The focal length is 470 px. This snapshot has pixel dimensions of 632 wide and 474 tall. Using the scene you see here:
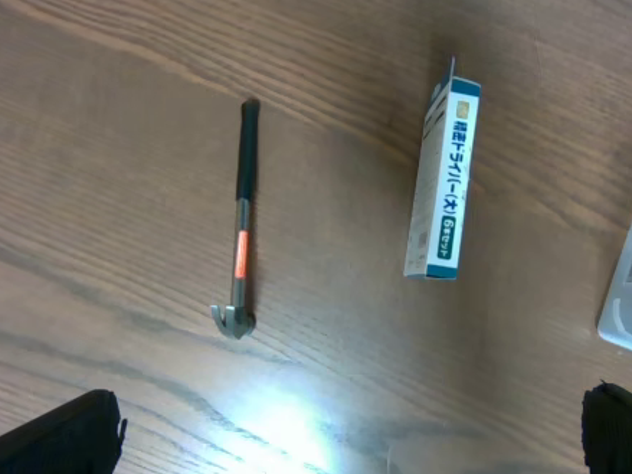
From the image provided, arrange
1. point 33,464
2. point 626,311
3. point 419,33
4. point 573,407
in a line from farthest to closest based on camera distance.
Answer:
point 419,33 → point 573,407 → point 626,311 → point 33,464

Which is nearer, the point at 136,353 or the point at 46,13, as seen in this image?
the point at 136,353

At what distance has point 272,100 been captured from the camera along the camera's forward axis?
15.41 inches

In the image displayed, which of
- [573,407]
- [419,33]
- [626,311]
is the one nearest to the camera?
[626,311]

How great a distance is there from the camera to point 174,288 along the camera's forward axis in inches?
14.91

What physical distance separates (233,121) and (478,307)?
0.818ft

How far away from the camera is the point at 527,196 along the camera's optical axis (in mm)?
373

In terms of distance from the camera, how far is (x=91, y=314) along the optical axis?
0.380 m

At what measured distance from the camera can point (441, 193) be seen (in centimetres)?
29.9

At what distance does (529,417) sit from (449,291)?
11.7 cm

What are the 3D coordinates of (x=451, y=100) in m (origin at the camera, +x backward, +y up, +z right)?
(-0.304, 0.091, 0.090)

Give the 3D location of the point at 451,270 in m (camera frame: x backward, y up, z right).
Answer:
(-0.293, -0.021, 0.087)

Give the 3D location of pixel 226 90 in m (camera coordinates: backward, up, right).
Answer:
(-0.394, 0.121, -0.073)

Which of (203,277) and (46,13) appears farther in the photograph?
(46,13)

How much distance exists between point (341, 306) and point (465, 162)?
0.484 ft

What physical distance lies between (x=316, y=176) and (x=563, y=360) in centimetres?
24.8

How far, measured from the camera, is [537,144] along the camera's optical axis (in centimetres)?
37.7

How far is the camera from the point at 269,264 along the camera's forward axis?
0.377m

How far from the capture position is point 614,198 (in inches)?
14.52

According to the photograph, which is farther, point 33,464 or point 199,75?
point 199,75

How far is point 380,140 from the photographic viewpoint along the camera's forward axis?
1.258 ft

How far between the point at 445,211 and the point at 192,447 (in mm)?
262

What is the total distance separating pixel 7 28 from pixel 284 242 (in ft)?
0.961
